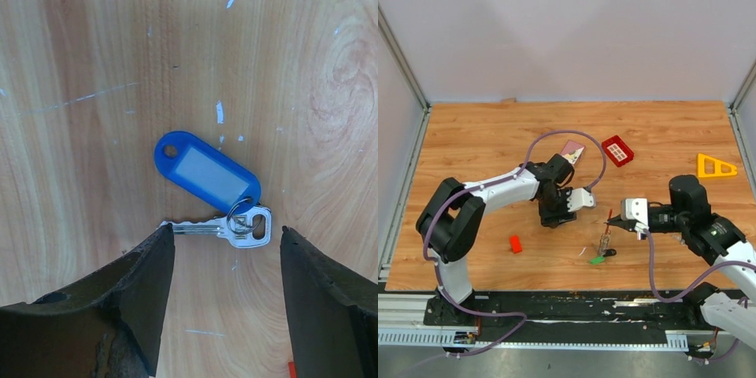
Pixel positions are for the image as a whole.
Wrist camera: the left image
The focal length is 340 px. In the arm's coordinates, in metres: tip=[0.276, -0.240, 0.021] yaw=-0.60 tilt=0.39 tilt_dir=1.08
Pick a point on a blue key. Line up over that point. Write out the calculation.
Blue key: at (206, 169)
Where the gripper would land: (228, 223)
Error right in the picture ≈ -0.008 m
Error up in the picture ≈ 0.028 m
Picture right, in the arm's axes = (cos(yaw), sin(yaw)) = (cos(-0.60), sin(-0.60)) = (0.825, -0.565)
Picture up, in the arm's axes = (-sin(yaw), cos(yaw)) = (0.565, 0.825)
Move = error right · picture right + error up · picture up = -0.008 · (0.825, -0.565) + 0.028 · (0.565, 0.825) = (0.009, 0.028) m
Goal = tip + move = (0.276, -0.240) + (0.009, 0.028) = (0.285, -0.212) m
Length of the move = √(0.009² + 0.028²) = 0.029 m
Lined up before the move (within 0.02 m)? 0.029 ≥ 0.02, so no
